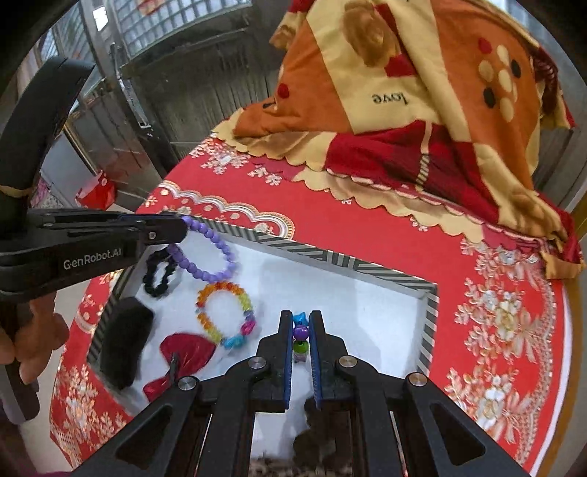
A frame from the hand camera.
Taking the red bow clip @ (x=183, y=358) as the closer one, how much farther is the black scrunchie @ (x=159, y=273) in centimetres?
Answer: 6.7 cm
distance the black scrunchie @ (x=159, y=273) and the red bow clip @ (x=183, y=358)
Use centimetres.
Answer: 12.1 cm
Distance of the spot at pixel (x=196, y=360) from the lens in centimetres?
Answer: 18.4 cm
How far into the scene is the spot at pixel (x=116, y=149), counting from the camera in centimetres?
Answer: 100.3 cm
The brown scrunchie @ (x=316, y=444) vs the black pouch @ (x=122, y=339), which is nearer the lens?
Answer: the brown scrunchie
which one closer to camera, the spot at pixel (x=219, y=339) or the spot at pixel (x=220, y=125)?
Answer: the spot at pixel (x=219, y=339)
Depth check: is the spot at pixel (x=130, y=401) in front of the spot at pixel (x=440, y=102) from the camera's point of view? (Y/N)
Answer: Y
